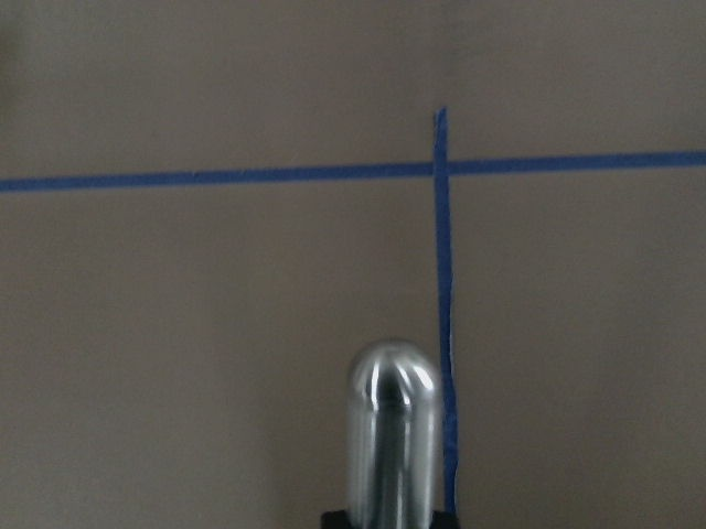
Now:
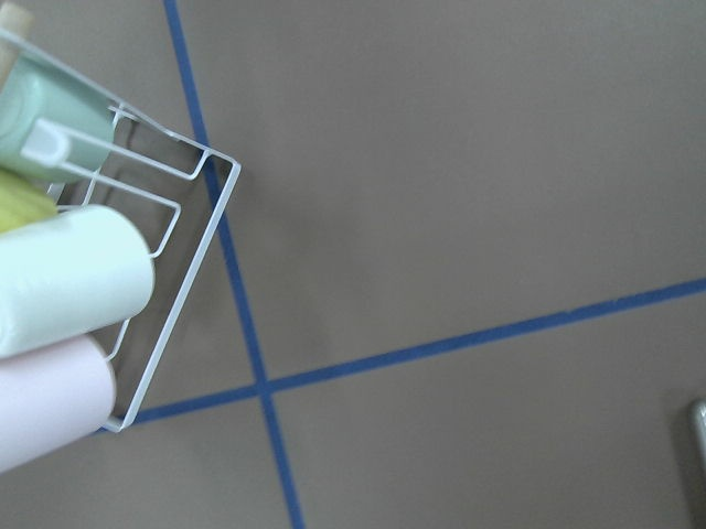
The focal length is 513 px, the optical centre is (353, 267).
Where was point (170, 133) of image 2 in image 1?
out of view
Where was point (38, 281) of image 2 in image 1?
out of view
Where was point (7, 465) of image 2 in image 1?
out of view
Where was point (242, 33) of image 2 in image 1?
out of view
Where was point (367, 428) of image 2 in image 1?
out of view
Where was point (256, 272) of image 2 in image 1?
out of view
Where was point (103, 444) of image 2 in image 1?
out of view
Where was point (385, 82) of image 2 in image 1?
out of view
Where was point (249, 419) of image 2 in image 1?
out of view
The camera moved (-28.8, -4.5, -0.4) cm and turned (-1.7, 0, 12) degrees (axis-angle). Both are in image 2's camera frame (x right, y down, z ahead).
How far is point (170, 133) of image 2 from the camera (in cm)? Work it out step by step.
In image 1: out of view, so can't triangulate
Depth by eye ≈ 39.0 cm
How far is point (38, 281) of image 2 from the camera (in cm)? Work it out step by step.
In image 1: out of view, so can't triangulate
Depth by eye ≈ 25.3 cm
